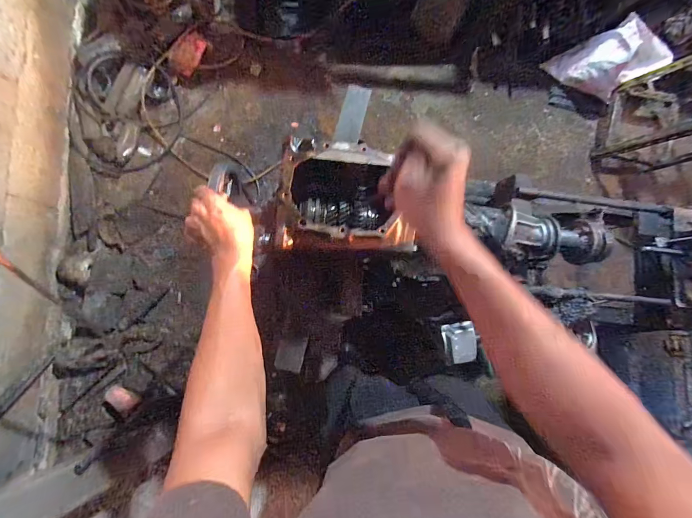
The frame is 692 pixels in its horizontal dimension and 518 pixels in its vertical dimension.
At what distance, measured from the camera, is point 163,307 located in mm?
1276

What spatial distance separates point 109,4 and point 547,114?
184.5 centimetres

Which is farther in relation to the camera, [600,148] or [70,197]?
[600,148]

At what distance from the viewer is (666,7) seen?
4.679 feet

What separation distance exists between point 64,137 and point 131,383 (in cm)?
90.2

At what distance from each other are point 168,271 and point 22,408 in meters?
0.577

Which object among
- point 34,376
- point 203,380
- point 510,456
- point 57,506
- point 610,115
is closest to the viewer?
point 203,380

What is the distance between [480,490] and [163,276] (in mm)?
1266

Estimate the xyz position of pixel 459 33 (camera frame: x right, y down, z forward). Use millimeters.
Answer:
(476, -949, 1433)

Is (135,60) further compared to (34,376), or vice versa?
(135,60)

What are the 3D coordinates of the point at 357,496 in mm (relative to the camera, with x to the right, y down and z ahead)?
(11, 213, 306)

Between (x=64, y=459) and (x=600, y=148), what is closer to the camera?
(x=64, y=459)

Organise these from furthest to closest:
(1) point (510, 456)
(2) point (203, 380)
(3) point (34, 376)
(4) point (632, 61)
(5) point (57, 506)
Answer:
(4) point (632, 61)
(3) point (34, 376)
(5) point (57, 506)
(1) point (510, 456)
(2) point (203, 380)

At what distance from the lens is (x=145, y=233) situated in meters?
1.272

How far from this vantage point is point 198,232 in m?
0.473

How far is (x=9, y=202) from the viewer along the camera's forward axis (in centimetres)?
98.7

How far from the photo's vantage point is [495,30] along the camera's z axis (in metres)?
1.406

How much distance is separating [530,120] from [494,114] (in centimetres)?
16.3

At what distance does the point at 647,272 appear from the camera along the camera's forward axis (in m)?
0.792

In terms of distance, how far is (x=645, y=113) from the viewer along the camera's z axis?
5.465 feet

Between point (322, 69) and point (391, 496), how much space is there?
1.544 metres

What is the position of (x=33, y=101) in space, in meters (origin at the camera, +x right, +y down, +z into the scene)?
(-0.968, -0.489, 1.058)

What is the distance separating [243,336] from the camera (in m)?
0.388
